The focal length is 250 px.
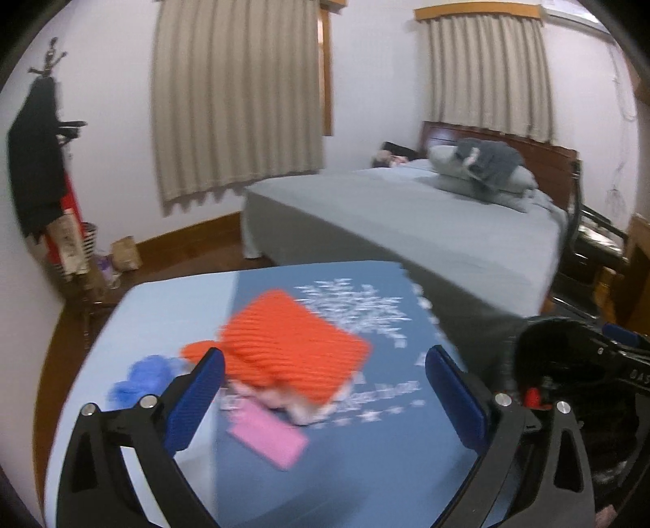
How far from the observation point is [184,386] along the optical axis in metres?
0.07

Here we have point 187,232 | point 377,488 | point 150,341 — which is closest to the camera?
point 377,488

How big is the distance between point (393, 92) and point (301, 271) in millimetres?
3169

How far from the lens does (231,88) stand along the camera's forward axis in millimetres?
1469

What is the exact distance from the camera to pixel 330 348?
0.24 m

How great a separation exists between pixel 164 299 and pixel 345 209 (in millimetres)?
767

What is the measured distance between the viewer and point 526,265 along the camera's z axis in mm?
568

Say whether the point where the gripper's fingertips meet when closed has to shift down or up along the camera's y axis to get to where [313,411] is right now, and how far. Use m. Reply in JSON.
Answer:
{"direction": "down", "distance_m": 0.095}

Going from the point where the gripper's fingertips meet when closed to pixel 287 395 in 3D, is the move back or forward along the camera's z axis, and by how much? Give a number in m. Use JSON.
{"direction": "forward", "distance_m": 0.090}

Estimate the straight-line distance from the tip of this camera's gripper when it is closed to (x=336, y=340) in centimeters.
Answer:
12.6

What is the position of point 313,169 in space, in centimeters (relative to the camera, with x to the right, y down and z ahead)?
(-11.3, -104.6, 226.7)

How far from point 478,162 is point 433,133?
1501 millimetres

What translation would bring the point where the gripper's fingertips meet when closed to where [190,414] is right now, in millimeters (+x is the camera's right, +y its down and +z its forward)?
(-46, 12, -64)

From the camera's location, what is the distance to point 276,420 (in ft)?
0.69

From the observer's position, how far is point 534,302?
1.504ft

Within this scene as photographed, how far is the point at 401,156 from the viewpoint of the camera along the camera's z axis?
2.52 m

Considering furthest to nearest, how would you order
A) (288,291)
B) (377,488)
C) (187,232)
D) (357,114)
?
(357,114), (187,232), (288,291), (377,488)

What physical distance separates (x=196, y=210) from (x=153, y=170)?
0.53 metres

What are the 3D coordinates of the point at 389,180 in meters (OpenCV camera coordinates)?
(0.447, -0.664, 1.592)

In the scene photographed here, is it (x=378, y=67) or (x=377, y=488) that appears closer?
(x=377, y=488)

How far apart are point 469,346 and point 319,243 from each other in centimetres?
70.7

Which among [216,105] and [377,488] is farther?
[216,105]

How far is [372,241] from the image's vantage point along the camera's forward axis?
78.6cm

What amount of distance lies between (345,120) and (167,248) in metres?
2.19

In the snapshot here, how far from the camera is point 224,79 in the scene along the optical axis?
139.6cm

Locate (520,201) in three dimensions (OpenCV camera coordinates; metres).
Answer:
(1.178, -0.454, 1.106)

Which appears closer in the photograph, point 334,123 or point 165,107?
point 165,107
